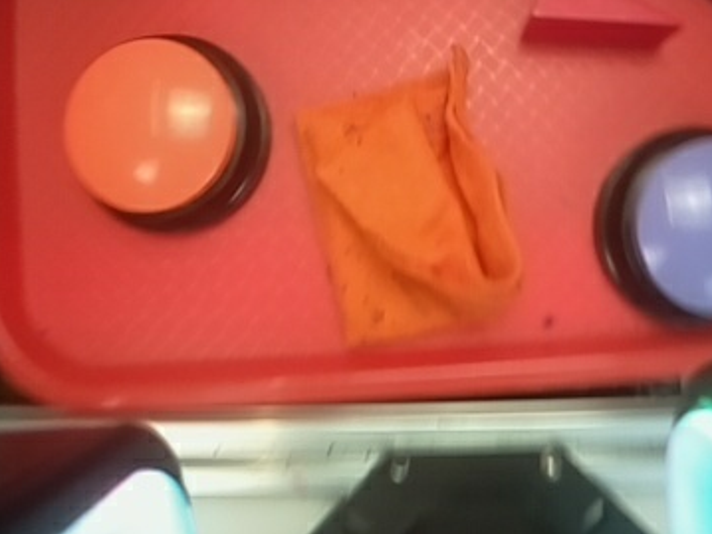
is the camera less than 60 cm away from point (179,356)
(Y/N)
Y
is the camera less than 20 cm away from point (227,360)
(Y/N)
N
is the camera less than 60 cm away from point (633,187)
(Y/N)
Y
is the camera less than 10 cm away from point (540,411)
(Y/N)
N
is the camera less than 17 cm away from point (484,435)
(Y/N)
N
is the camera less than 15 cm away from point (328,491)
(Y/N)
N
